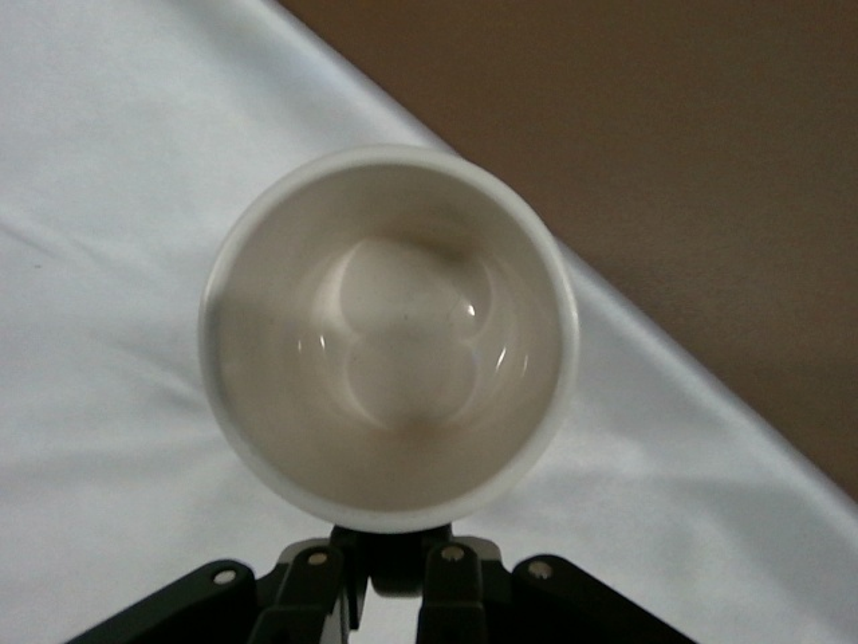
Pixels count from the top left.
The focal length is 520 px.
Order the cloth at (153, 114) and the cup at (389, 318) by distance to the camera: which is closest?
the cup
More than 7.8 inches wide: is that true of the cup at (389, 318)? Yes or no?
no
